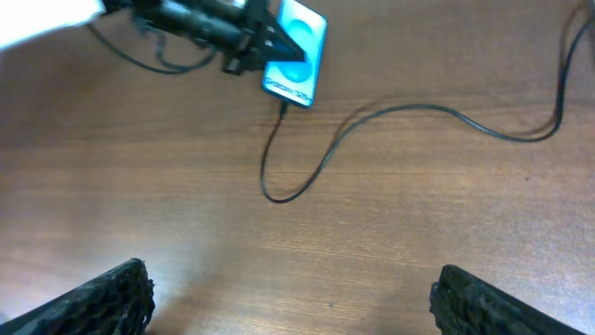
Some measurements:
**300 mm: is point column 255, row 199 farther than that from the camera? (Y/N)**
Y

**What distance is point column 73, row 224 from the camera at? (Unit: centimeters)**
Maybe 53.7 cm.

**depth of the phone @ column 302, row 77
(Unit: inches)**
It's 16.4 in away.

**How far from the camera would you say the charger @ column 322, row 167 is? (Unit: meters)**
Close to 0.408 m.

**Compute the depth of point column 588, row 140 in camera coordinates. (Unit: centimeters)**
That's 31.8 cm.

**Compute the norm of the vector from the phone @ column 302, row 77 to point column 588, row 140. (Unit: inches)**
They're about 13.0 in apart.

